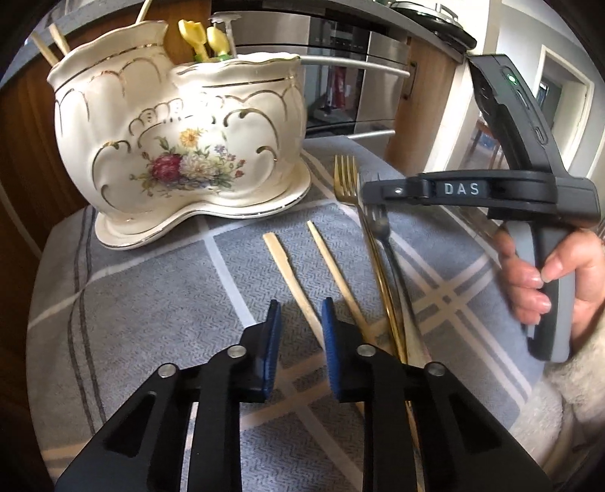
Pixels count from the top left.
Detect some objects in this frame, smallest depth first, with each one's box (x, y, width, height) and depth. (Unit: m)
- white floral ceramic holder: [48, 21, 262, 227]; 0.097 m
- silver fork: [364, 205, 67, 162]; 0.115 m
- wooden chopstick: [307, 221, 67, 123]; 0.134 m
- wooden chopstick: [263, 232, 101, 183]; 0.160 m
- gold fork: [334, 156, 74, 208]; 0.215 m

